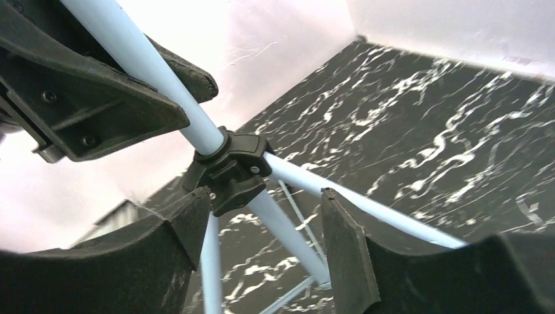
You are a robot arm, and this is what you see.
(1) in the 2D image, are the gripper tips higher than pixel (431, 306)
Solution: yes
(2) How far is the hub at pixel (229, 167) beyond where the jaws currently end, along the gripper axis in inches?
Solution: 0.9
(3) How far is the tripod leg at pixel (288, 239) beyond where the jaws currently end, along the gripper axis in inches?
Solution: 0.9
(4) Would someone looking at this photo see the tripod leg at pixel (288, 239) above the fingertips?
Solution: no
